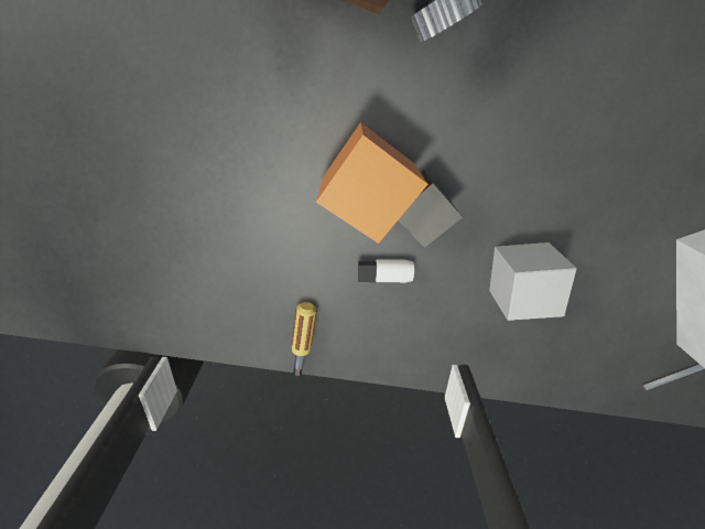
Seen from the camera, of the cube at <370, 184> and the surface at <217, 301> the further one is the surface at <217, 301>.
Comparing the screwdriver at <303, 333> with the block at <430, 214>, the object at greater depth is the screwdriver.
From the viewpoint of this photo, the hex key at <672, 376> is 385 mm away.
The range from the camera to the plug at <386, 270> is 305 mm.
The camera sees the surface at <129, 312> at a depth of 344 mm.
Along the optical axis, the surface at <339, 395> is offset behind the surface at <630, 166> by 1197 mm.
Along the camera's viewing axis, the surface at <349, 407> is 1512 mm out.
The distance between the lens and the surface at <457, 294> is 337 mm.
